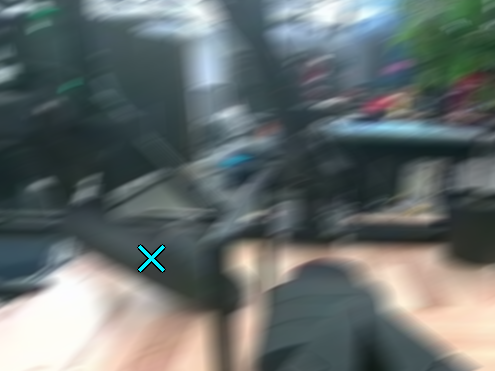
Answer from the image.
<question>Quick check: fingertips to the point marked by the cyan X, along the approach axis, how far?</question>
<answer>35.9 centimetres</answer>
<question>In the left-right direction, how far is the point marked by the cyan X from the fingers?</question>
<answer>19.3 centimetres left</answer>
